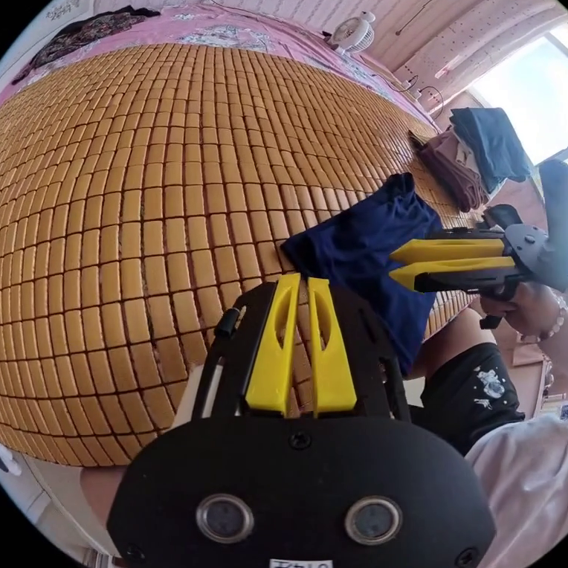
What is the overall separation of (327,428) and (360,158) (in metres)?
0.426

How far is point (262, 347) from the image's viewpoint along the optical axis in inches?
3.13

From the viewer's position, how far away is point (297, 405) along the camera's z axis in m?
0.188

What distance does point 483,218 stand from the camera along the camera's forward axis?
1.706 ft

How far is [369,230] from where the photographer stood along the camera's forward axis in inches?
10.46

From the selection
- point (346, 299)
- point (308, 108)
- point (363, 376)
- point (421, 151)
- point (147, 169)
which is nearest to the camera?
point (363, 376)

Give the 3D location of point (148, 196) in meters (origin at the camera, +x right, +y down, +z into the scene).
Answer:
(-0.143, -0.087, 0.182)

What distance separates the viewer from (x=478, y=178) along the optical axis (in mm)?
361

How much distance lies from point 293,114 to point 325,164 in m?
0.135

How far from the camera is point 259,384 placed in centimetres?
6.7

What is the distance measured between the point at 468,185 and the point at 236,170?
594mm

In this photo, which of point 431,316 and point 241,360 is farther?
point 431,316

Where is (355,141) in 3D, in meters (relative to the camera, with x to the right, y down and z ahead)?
(0.141, -0.296, 0.356)

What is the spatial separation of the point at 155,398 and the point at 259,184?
24.6cm

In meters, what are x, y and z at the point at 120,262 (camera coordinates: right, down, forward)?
(-0.152, -0.018, 0.160)

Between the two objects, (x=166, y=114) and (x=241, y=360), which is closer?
(x=241, y=360)

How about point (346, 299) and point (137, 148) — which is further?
point (137, 148)

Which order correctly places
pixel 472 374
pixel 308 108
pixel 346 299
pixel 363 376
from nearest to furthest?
pixel 363 376 → pixel 346 299 → pixel 472 374 → pixel 308 108

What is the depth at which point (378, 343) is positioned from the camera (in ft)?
0.252

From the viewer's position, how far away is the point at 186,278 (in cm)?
18.3

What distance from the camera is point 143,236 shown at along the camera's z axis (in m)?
0.174

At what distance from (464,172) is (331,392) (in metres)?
0.655

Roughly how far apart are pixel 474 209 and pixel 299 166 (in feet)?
1.812
